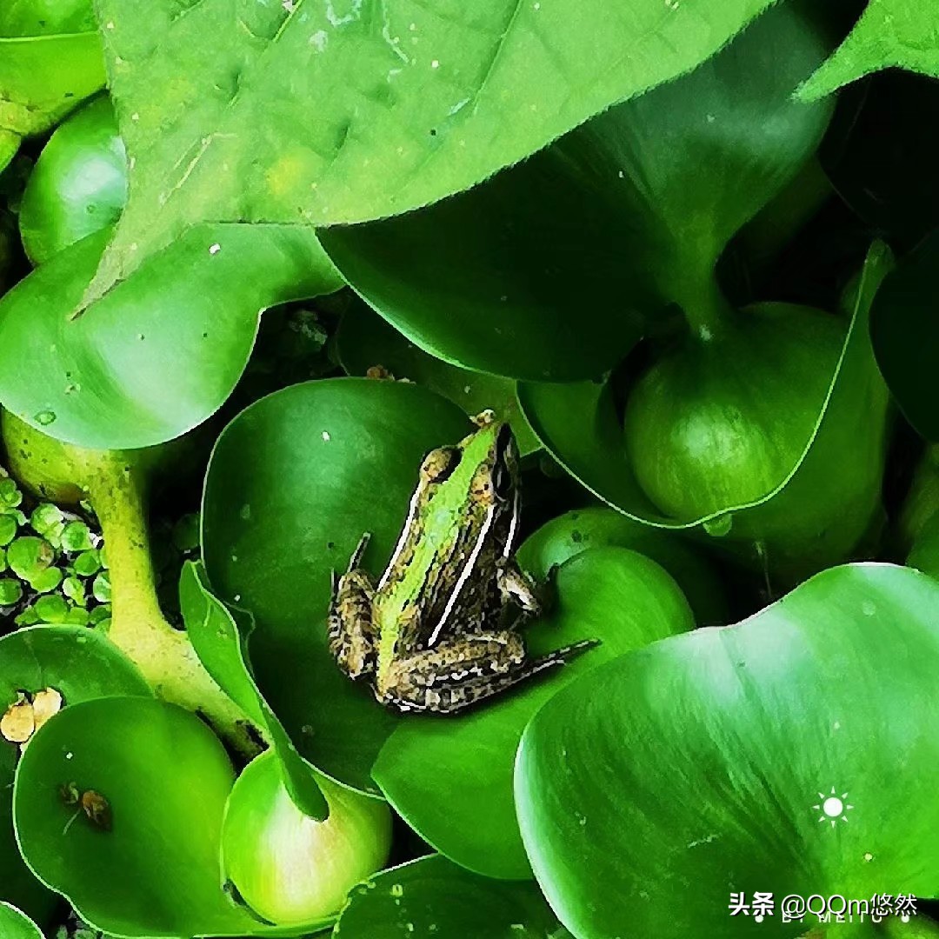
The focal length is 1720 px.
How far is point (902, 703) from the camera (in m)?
0.175
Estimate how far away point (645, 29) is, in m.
0.138
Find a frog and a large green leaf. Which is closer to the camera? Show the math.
Frog: pixel (446, 589), depth: about 24.6 cm
Large green leaf: pixel (315, 533), depth: about 21.7 cm
Comparison: 21.7 < 24.6
Closer to the camera: large green leaf
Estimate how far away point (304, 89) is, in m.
0.143
